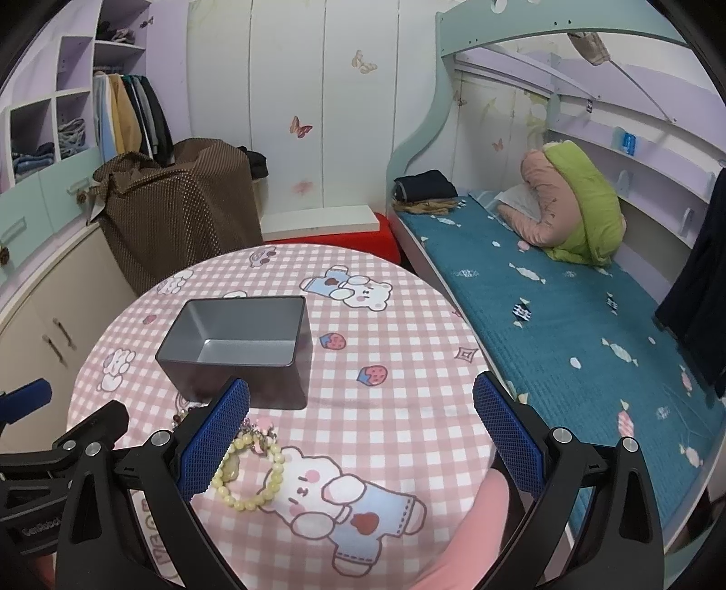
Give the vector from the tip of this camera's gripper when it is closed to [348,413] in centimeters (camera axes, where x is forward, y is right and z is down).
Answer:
(12.7, -1.0, 7.1)

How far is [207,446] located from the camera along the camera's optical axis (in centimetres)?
7.1

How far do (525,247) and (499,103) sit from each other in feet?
3.290

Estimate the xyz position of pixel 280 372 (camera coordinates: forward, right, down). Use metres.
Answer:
(0.224, -0.065, 0.059)

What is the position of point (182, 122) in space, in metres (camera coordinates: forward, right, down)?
(1.080, -0.966, -0.987)

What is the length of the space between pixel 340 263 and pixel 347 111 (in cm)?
127.8

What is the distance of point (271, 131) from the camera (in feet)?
4.254

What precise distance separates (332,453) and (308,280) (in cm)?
27.5

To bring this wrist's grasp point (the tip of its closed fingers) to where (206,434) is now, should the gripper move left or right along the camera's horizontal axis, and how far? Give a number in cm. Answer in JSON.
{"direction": "left", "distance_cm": 4.9}

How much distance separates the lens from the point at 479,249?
1131 millimetres

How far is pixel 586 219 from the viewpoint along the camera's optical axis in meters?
0.936

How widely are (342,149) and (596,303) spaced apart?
1489mm

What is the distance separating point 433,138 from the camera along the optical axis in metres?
1.426

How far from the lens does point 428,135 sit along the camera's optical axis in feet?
4.606

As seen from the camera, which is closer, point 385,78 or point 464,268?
point 464,268

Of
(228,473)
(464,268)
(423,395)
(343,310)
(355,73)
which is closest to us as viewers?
(228,473)

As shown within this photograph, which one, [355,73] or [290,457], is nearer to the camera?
[290,457]

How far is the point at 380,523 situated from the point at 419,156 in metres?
1.714

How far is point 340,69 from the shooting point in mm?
1126

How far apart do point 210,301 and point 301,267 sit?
0.655ft

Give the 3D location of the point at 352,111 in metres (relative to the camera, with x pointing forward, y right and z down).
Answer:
(1.296, -0.031, -1.049)

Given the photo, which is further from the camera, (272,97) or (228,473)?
(272,97)

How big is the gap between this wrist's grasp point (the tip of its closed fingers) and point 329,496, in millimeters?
139

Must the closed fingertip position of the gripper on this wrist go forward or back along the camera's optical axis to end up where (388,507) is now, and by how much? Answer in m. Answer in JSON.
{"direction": "forward", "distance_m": 0.052}

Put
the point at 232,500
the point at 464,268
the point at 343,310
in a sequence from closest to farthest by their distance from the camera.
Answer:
the point at 232,500 < the point at 343,310 < the point at 464,268

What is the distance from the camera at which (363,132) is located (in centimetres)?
138.2

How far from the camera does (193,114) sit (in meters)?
1.106
